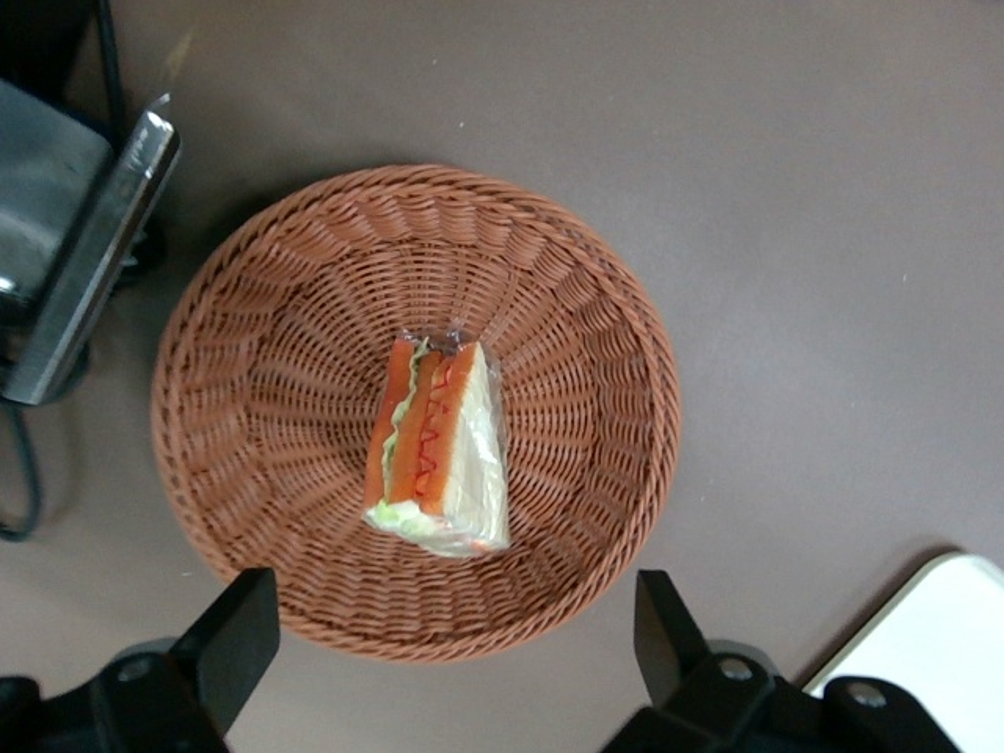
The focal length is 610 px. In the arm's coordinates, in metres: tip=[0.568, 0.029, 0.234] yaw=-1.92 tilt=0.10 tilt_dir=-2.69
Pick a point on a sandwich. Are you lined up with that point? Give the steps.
Sandwich: pixel (433, 490)
Where the gripper would land: (458, 428)
Offset right in the image ≈ -0.011 m
Offset up in the image ≈ -0.019 m
Image right, in the arm's axes = (cos(yaw), sin(yaw)) = (cos(-1.92), sin(-1.92)) = (-0.342, -0.940)
Image up, in the arm's axes = (-sin(yaw), cos(yaw)) = (0.940, -0.342)
Move = offset right × image right + offset up × image up = -0.011 × (-0.342, -0.940) + (-0.019) × (0.940, -0.342) = (-0.014, 0.017) m
New position = tip + move = (0.568, 0.029) + (-0.014, 0.017) = (0.554, 0.046) m
Distance to move = √((-0.014)² + 0.017²) = 0.022 m
Lined up (within 0.02 m)? 0.022 ≥ 0.02, so no
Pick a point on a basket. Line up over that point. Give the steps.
Basket: pixel (280, 333)
Where the gripper would land: (458, 428)
Offset right in the image ≈ -0.103 m
Offset up in the image ≈ 0.035 m
Image right, in the arm's axes = (cos(yaw), sin(yaw)) = (cos(-1.92), sin(-1.92)) = (-0.342, -0.940)
Image up, in the arm's axes = (-sin(yaw), cos(yaw)) = (0.940, -0.342)
Move = offset right × image right + offset up × image up = -0.103 × (-0.342, -0.940) + 0.035 × (0.940, -0.342) = (0.068, 0.085) m
New position = tip + move = (0.568, 0.029) + (0.068, 0.085) = (0.636, 0.114) m
Distance to move = √(0.068² + 0.085²) = 0.109 m
Lined up already (within 0.02 m)? 0.109 ≥ 0.02, so no
